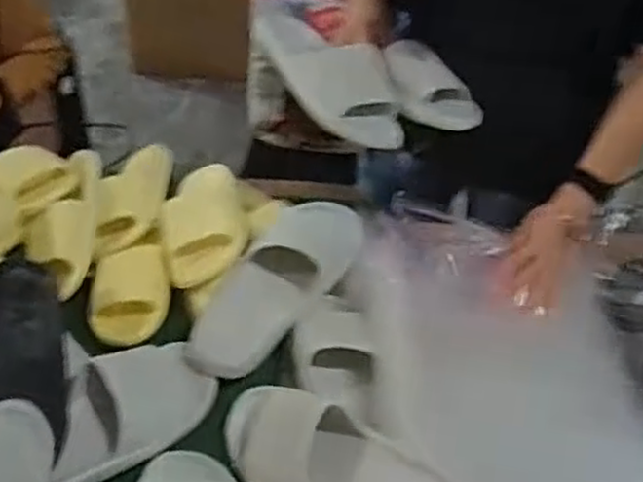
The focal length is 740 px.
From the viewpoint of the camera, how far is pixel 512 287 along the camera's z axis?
0.926 metres

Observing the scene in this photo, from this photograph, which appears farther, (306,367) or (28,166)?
(28,166)

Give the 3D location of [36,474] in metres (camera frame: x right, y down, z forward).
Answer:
(-0.264, 0.216, 0.659)

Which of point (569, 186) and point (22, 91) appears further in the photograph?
point (22, 91)

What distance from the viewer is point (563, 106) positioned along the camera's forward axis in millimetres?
1077

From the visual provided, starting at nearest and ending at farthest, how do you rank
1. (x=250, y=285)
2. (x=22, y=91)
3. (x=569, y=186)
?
(x=250, y=285) < (x=569, y=186) < (x=22, y=91)

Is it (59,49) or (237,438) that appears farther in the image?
(59,49)

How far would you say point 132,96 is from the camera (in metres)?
2.298

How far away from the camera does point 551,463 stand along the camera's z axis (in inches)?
39.09

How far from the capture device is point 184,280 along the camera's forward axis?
0.893 m

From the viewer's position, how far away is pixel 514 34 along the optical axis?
1089 mm

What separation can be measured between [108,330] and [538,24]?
0.712 m

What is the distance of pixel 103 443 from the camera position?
76.8 centimetres

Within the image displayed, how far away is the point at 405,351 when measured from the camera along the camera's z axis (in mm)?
786

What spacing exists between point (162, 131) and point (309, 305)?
162.2cm

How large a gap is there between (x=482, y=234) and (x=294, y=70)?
11.85 inches

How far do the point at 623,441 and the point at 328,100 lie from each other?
0.562 meters

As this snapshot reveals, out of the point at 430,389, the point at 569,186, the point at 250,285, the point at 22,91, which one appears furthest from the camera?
the point at 22,91

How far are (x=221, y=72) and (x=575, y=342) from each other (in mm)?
1596

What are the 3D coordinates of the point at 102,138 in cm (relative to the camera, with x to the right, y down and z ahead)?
(-66.2, -30.6, 223.0)

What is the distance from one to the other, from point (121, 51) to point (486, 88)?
1.444 meters

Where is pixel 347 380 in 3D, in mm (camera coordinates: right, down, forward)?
(28, 156, 821)

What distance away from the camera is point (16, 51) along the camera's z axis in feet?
3.651
